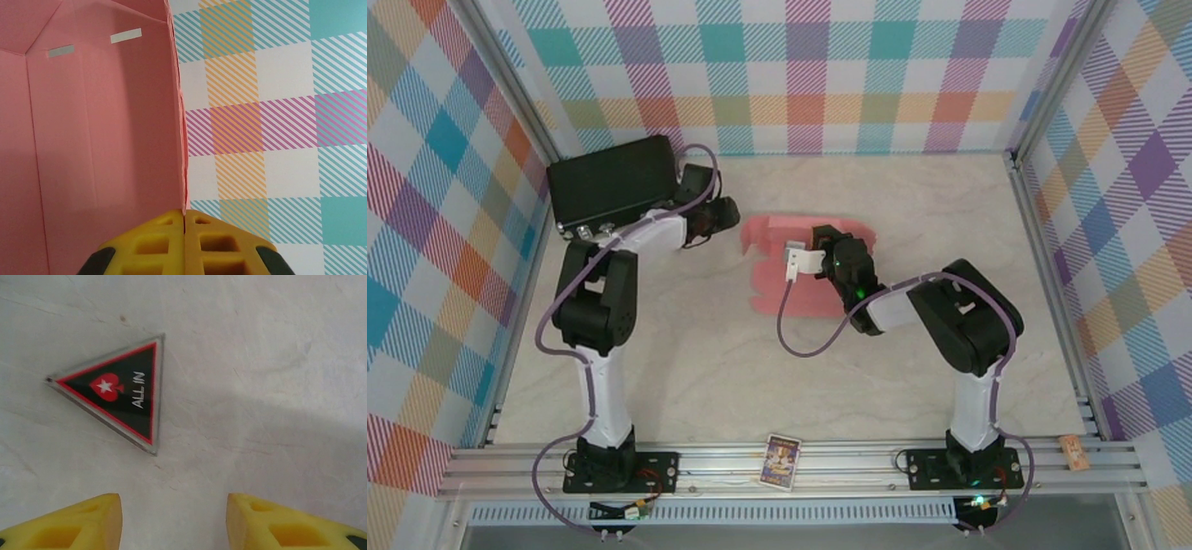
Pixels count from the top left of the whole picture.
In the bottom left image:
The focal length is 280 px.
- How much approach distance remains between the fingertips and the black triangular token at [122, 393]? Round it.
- 7 centimetres
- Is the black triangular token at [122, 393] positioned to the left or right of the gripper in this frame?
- left
